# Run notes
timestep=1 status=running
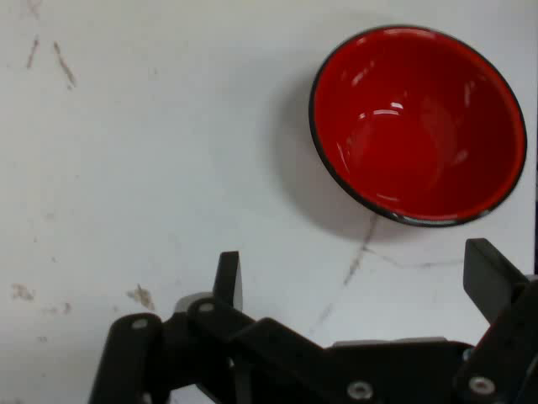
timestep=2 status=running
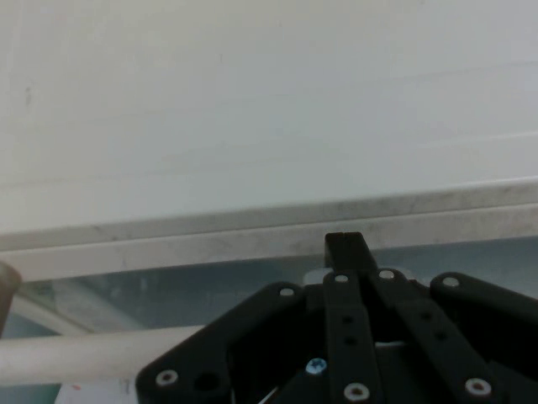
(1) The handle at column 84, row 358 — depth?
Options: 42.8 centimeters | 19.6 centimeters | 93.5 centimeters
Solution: 19.6 centimeters
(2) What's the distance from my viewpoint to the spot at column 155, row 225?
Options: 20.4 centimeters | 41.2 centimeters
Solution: 20.4 centimeters
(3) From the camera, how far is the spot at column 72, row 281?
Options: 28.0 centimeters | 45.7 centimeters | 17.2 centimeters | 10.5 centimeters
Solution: 28.0 centimeters
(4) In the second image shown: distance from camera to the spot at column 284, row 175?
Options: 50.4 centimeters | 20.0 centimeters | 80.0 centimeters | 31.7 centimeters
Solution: 20.0 centimeters
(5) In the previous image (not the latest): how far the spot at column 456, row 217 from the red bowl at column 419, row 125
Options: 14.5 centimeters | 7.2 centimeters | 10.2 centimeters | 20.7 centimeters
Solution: 10.2 centimeters
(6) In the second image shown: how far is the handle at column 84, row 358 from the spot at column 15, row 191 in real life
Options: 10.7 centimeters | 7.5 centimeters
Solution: 7.5 centimeters
